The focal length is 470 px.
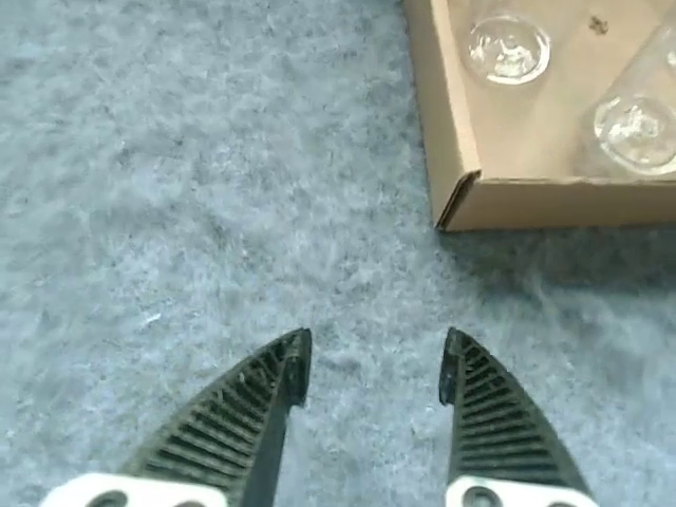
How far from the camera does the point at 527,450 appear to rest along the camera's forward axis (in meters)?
0.09

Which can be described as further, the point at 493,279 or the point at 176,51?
the point at 176,51

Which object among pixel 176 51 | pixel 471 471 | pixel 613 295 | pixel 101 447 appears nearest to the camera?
pixel 471 471

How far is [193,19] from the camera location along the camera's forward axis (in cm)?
20.1

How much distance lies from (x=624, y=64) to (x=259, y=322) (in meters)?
0.18

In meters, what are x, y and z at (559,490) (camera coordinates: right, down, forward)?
(0.033, 0.037, 0.075)

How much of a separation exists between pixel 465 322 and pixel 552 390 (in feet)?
0.12

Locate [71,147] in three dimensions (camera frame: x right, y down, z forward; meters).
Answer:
(-0.104, -0.040, 0.178)

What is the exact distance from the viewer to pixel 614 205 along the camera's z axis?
0.504 feet

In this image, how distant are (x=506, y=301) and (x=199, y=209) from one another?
0.11 metres

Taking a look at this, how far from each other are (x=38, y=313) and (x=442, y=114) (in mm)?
148

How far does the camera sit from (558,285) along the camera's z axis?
0.17m

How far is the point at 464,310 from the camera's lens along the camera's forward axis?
6.46 inches

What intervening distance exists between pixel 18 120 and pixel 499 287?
0.19 meters

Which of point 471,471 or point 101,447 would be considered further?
point 101,447

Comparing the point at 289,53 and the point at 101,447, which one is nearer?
the point at 101,447

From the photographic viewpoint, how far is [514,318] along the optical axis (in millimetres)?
164

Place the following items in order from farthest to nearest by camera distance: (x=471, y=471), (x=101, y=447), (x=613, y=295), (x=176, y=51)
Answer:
(x=176, y=51), (x=613, y=295), (x=101, y=447), (x=471, y=471)

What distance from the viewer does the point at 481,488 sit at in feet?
0.24

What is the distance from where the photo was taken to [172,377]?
15.3 centimetres

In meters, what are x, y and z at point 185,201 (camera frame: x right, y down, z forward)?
(-0.060, -0.019, 0.173)

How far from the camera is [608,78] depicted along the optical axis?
19.7 cm

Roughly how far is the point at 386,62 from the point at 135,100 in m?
0.10
